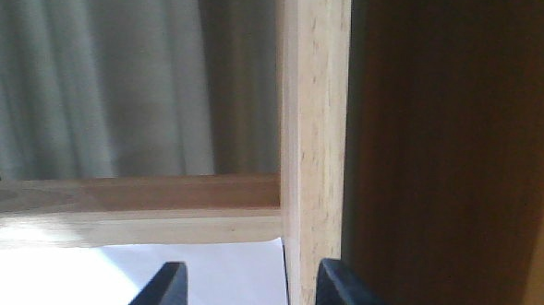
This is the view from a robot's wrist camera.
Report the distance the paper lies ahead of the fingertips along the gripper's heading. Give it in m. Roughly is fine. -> 0.16
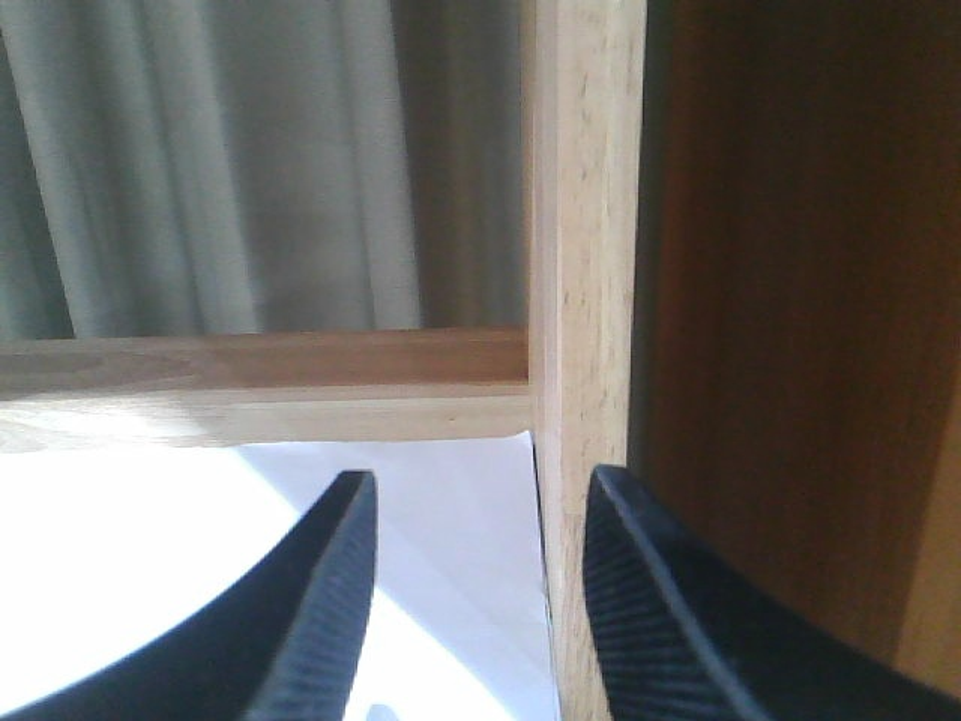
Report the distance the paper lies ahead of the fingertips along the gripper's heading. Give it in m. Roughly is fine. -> 0.16
